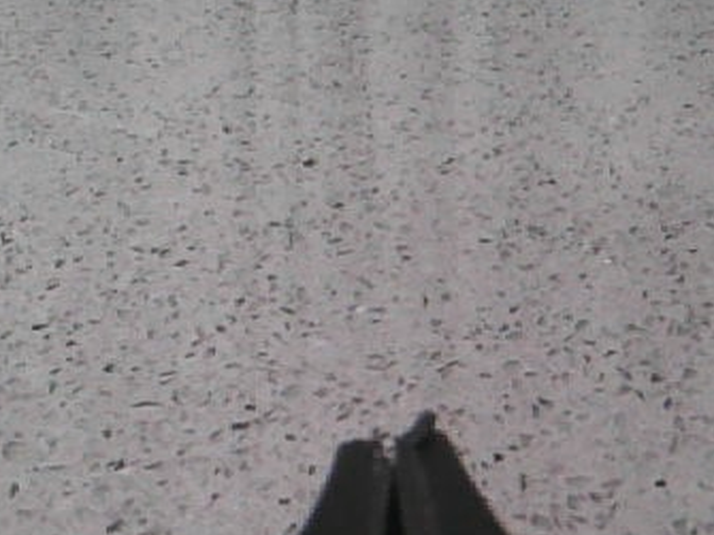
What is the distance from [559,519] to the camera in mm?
166

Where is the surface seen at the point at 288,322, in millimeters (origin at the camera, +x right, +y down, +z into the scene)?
(-13, 11, 206)

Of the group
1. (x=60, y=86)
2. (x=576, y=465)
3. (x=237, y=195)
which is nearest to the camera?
(x=576, y=465)

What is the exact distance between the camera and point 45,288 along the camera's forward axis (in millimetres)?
218

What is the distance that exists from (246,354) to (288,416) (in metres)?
0.019

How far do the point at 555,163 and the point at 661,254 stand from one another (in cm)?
4.0

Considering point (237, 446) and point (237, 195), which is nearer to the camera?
point (237, 446)

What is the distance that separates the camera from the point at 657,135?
250 mm

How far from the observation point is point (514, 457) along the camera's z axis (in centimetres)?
17.6

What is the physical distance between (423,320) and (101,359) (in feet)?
0.202

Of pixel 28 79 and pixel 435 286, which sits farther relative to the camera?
pixel 28 79

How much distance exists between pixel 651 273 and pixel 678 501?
5.7cm

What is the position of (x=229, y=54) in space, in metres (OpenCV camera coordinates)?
(-0.036, -0.060, 0.295)

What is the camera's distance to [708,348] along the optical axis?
193 millimetres

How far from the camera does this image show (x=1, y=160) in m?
0.258

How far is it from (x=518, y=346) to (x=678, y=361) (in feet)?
0.096

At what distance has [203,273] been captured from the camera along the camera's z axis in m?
0.219

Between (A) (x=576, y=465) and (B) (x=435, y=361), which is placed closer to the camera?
(A) (x=576, y=465)

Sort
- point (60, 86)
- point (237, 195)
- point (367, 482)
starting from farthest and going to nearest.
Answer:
point (60, 86)
point (237, 195)
point (367, 482)

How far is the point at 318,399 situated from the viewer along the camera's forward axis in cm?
18.9

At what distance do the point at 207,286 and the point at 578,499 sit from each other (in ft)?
0.289

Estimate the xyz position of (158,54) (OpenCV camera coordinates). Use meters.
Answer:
(-0.056, -0.061, 0.298)

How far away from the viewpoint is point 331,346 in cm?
19.9
